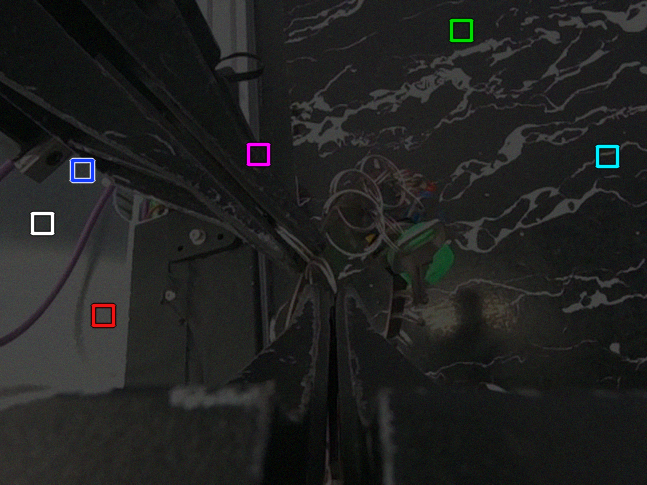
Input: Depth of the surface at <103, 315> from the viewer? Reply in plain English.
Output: Looks like 46.8 centimetres.
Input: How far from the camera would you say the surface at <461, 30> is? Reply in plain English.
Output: 43.9 centimetres.
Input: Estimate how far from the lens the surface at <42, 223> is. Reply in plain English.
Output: That's 54.8 centimetres.
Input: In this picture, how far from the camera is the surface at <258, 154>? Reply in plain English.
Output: The depth is 13.9 centimetres.
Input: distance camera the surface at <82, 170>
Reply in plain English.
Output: It's about 55.6 centimetres away.
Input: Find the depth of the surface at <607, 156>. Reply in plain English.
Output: 35.1 centimetres or so.
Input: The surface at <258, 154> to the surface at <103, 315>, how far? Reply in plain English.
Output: I'd say 38.3 centimetres.
